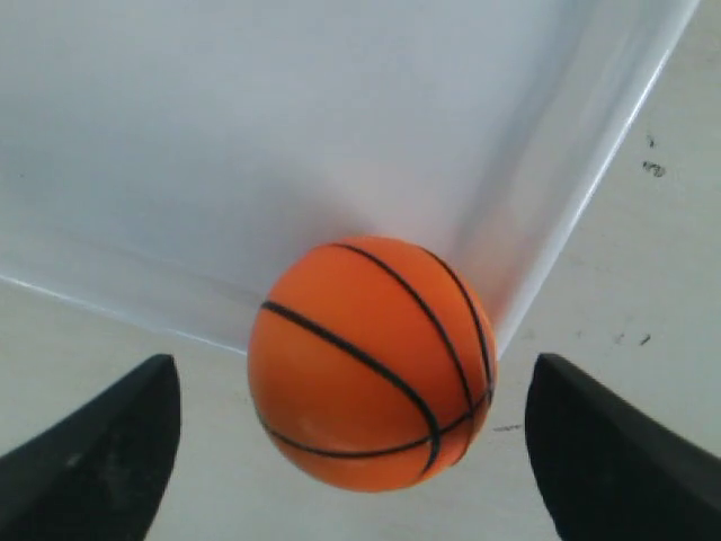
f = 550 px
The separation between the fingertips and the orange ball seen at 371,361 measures 1.4 centimetres.
